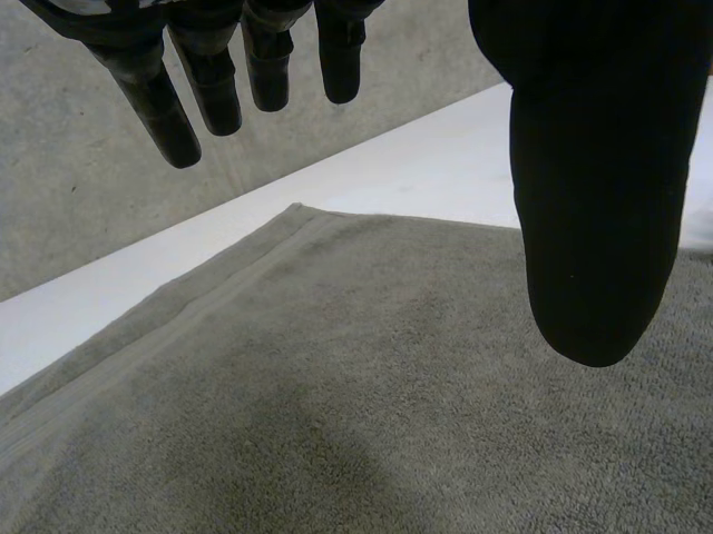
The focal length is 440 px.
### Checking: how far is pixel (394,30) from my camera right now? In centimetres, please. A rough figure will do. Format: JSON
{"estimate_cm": 77}

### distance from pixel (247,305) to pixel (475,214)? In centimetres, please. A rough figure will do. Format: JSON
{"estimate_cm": 24}

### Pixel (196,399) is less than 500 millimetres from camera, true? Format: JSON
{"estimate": true}

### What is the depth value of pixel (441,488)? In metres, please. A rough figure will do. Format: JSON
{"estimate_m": 0.21}

